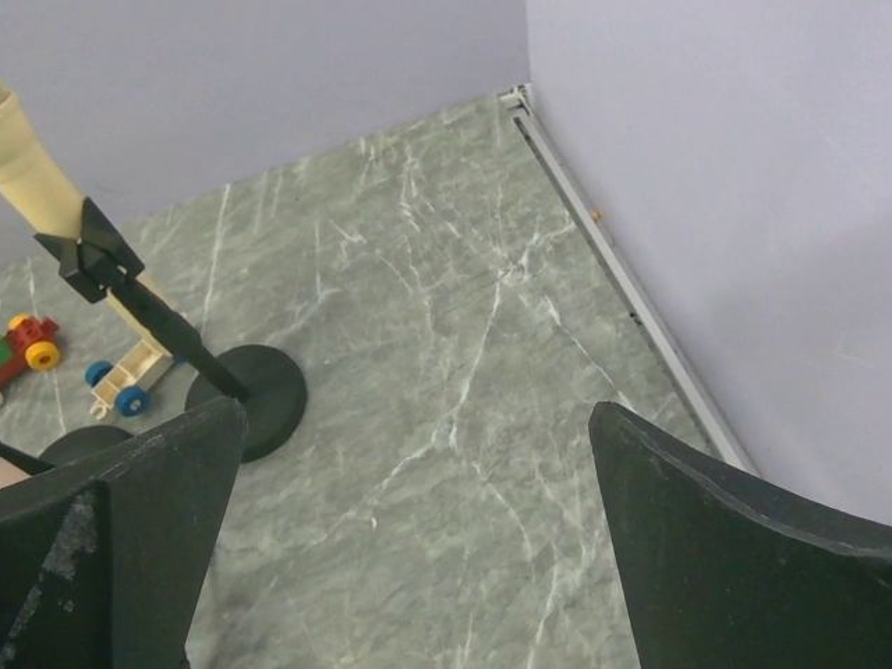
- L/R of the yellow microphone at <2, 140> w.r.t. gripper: left
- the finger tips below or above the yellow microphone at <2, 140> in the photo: below
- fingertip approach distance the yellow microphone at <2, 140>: 209 millimetres
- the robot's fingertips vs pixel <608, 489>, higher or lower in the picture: higher
